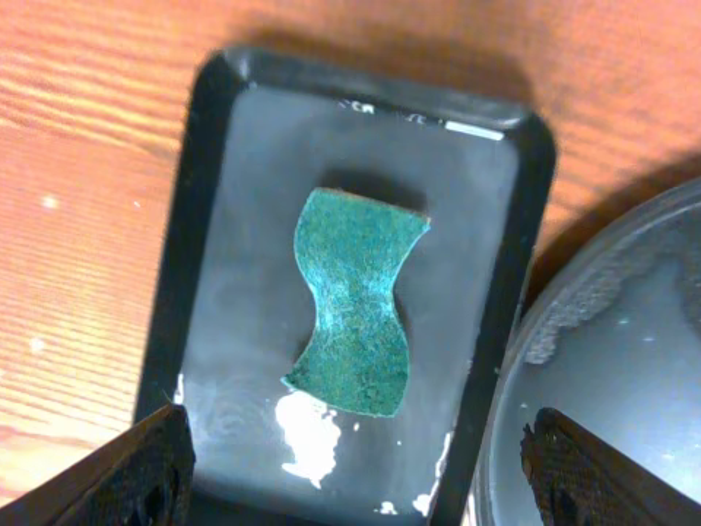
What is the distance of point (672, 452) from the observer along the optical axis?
0.905ft

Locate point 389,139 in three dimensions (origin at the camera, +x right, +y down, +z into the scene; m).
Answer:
(0.022, -0.071, 0.274)

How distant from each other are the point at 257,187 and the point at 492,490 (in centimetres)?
23.2

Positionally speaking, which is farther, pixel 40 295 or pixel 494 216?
pixel 40 295

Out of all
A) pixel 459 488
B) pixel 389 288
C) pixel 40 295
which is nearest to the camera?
pixel 389 288

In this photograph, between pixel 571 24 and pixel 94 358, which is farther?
pixel 94 358

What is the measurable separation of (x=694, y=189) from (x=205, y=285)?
28.4 centimetres

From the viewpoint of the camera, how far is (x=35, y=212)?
29.6cm

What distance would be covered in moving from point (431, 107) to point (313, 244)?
100 mm

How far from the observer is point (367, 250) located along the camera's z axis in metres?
0.25

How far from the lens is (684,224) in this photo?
0.862 ft

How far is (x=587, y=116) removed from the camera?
268 mm

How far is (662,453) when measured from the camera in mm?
276

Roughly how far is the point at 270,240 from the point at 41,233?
14.6 cm

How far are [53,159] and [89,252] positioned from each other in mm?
60

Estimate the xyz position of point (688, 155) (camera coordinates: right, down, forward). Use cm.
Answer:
(19.4, -6.2, 26.5)

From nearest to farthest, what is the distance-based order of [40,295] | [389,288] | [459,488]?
[389,288]
[459,488]
[40,295]

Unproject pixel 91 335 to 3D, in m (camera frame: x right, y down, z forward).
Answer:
(-0.163, 0.045, 0.299)

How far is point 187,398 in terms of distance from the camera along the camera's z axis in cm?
29.4

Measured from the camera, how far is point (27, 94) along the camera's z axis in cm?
29.0

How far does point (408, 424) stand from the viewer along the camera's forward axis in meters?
0.29

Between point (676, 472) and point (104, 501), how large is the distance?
12.81 inches
